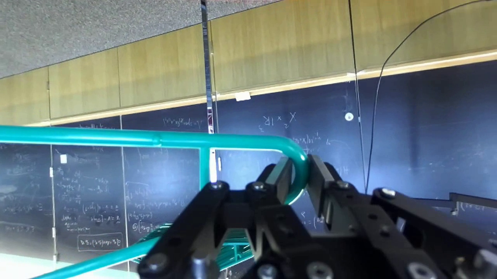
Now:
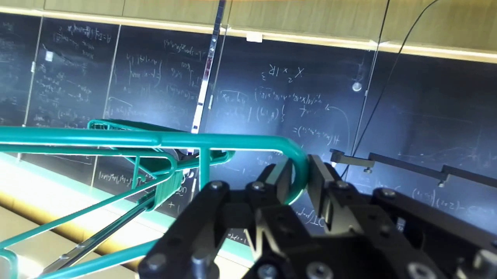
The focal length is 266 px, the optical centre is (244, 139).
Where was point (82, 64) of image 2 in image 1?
[95, 159]
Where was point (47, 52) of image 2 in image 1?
[61, 156]
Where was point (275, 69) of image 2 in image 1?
[270, 120]
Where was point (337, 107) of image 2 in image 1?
[337, 139]
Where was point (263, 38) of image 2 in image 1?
[251, 95]
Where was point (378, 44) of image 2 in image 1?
[355, 74]
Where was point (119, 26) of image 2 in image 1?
[120, 116]
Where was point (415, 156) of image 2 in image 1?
[425, 166]
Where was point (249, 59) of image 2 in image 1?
[244, 117]
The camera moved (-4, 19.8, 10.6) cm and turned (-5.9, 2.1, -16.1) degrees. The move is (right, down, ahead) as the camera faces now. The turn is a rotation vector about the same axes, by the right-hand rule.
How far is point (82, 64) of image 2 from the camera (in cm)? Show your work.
In image 1: (95, 159)
Lens distortion: small
With the camera's turn undone = (95, 159) rotated by (5.9, -2.1, 16.1) degrees = (85, 87)
Shift in y = 87 - 64 = 23 px
Pixels from centre = 87 - 139 = -52 px
Depth = (focal length * move down - pixels from centre * move ahead) / shift = (266 * 19.8 - (-52) * 10.6) / 23 = (5266.8 - (-551.2)) / 23 = 5818 / 23 = 253.0 cm
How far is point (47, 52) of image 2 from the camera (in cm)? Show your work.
In image 1: (61, 156)
Lens distortion: small
With the camera's turn undone = (61, 156) rotated by (5.9, -2.1, 16.1) degrees = (51, 74)
Shift in y = 74 - 52 = 22 px
Pixels from centre = 74 - 139 = -65 px
Depth = (focal length * move down - pixels from centre * move ahead) / shift = (266 * 19.8 - (-65) * 10.6) / 22 = (5266.8 - (-689)) / 22 = 5955.8 / 22 = 270.7 cm
